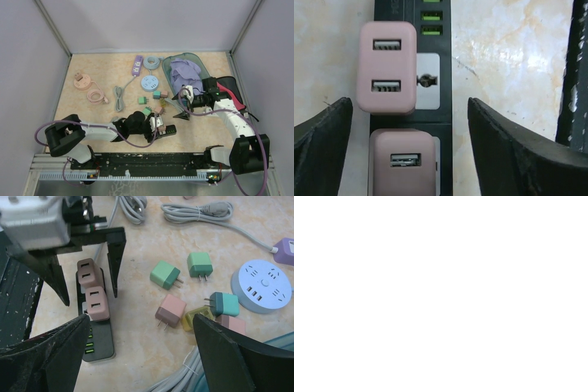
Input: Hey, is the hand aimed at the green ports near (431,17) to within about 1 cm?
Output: nope
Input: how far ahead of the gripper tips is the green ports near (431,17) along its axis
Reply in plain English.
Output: Projected onto the approach axis, the distance from the fingertips to the green ports near (431,17) comes to 5.1 cm.
